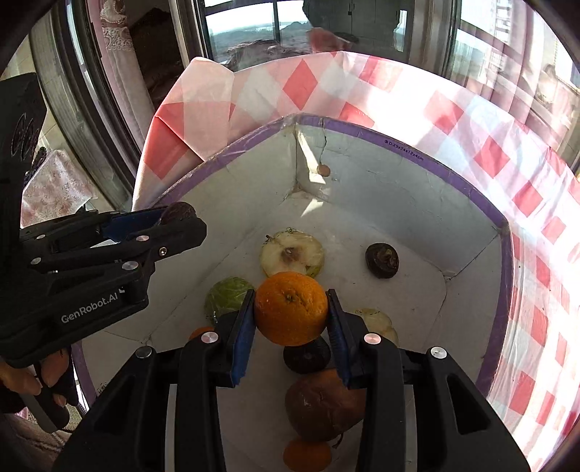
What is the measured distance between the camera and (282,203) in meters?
0.291

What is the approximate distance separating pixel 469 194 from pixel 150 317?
0.336 metres

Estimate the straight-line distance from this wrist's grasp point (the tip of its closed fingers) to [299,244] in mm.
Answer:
99

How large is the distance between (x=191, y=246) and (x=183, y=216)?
0.023m

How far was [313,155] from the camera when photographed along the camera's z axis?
0.244 metres

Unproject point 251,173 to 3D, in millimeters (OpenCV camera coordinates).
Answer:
(-40, -68, 218)

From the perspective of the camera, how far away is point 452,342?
137 millimetres

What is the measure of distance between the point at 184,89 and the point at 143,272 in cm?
15.4

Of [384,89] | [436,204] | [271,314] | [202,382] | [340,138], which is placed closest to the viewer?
[202,382]

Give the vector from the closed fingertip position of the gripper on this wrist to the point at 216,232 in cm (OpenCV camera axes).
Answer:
(-7.9, -4.5, 9.6)

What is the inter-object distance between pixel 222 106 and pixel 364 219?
202mm

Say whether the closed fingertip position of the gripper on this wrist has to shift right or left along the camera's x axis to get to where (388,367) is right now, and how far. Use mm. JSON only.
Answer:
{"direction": "right", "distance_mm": 31}

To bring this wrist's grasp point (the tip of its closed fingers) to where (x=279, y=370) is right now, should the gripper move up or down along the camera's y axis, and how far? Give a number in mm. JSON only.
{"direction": "down", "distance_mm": 86}

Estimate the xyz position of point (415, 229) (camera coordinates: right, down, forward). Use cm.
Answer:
(13.6, -1.3, 21.8)

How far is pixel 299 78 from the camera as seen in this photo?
0.229 metres

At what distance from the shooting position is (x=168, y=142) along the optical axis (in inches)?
5.87

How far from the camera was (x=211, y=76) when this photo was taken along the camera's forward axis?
14.9 centimetres

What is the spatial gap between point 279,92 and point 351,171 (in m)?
0.127

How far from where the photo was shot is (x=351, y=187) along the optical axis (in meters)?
0.249

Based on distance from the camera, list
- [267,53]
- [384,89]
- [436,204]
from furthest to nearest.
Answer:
[267,53], [384,89], [436,204]

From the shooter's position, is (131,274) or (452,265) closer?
(131,274)

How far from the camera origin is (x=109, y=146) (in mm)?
691

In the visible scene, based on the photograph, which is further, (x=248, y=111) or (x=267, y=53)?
(x=267, y=53)

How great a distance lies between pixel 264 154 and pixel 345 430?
253 mm

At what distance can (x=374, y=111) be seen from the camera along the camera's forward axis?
0.959 ft

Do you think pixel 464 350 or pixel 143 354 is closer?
pixel 143 354

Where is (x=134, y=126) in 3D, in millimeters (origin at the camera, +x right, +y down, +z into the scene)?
(-724, -532, 743)
